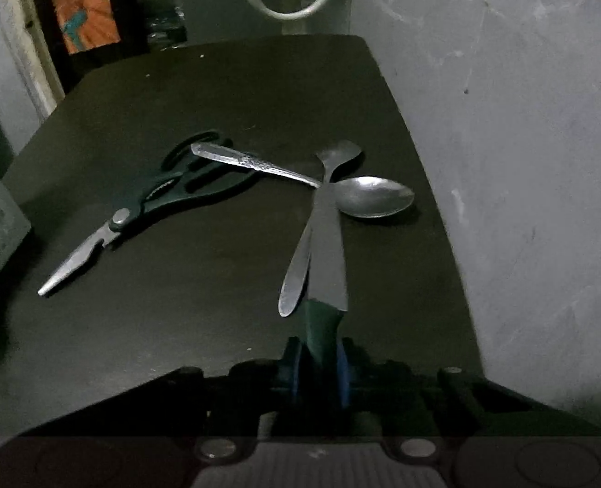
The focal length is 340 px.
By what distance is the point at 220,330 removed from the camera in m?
0.188

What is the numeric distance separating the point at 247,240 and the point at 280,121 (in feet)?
0.475

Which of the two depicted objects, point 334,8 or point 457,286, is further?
point 334,8

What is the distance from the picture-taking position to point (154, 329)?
0.621ft

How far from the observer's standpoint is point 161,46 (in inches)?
56.95

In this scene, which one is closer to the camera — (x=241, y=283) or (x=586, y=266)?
(x=586, y=266)

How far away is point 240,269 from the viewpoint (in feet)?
0.697

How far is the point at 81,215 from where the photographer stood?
255mm

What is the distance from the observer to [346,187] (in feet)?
0.783

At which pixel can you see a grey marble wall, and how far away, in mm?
[545,131], 113 mm

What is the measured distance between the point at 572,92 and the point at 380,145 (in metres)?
0.198

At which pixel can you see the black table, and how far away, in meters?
(222, 85), 0.371 meters

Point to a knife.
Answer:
[328, 242]

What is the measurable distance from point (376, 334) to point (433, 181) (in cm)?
14.1

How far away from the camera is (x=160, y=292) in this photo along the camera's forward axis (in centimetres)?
20.5

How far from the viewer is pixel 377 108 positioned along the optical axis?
321 millimetres

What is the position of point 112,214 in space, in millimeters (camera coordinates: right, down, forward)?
(-155, -26, 251)

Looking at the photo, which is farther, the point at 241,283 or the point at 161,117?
the point at 161,117

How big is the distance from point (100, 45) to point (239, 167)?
1789mm

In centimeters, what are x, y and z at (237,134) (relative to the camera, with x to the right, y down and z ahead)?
(-5.9, -10.1, 30.2)
